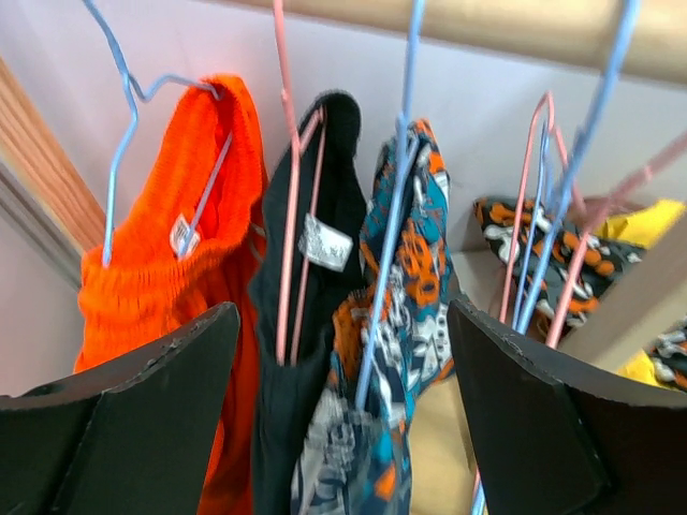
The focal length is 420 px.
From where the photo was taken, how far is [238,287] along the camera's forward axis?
1.558 feet

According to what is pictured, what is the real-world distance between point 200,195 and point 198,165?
0.094 ft

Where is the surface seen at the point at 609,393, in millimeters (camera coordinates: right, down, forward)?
(44, 22, 67)

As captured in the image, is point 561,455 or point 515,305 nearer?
point 561,455

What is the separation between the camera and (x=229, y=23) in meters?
0.425

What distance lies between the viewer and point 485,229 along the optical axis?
2.154ft

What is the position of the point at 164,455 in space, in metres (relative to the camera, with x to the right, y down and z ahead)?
(-0.039, 0.043, 0.088)

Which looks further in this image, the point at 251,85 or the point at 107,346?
the point at 251,85

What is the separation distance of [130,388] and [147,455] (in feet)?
0.054

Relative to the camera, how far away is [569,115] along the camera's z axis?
0.572 m

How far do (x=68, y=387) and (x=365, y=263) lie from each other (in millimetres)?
290

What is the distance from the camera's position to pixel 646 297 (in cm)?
22.4

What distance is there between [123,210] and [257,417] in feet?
1.670

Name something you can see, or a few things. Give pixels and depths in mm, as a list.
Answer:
- rail (484, 27): 154 mm

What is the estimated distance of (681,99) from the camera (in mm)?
573

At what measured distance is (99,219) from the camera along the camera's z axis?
0.484 meters

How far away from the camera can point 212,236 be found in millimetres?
405
